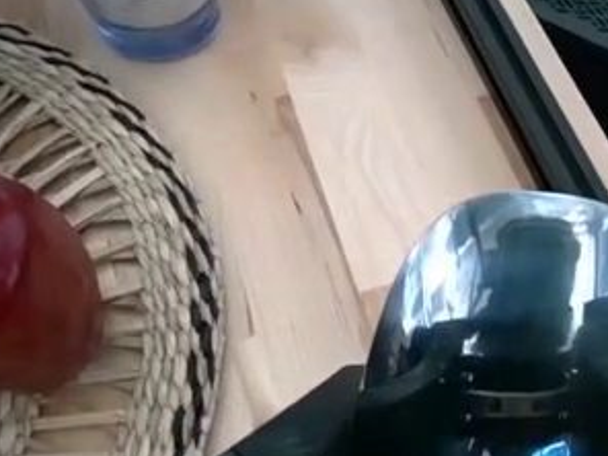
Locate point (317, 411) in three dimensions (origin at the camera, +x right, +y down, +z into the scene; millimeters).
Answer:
(2, 24, 86)

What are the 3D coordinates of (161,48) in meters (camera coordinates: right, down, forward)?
(-0.065, -0.085, 0.347)

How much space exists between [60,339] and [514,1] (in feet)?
0.926

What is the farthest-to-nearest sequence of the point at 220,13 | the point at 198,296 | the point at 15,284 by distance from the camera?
the point at 220,13, the point at 198,296, the point at 15,284

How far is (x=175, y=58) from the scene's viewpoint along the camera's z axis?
354mm

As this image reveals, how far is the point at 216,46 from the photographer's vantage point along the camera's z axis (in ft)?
1.190

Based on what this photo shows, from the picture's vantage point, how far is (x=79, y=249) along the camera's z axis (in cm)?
23.9

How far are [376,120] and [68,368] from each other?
0.175 m

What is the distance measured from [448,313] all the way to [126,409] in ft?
0.637

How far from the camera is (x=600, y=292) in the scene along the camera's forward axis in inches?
3.54

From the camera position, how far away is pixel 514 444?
83 mm

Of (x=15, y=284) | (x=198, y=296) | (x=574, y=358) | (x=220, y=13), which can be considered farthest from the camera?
(x=220, y=13)

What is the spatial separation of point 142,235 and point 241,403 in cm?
8.4

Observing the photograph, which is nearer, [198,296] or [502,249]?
[502,249]

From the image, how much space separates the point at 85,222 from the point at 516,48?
213mm

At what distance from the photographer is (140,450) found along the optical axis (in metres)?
0.250

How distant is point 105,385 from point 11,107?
14.9 centimetres

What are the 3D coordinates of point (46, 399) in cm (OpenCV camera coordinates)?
(-9.4, 6.4, 26.5)

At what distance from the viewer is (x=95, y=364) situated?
270 millimetres

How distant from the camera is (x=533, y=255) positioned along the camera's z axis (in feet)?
0.308

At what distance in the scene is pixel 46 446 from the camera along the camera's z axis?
25.5 cm

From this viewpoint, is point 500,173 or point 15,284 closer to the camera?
point 15,284
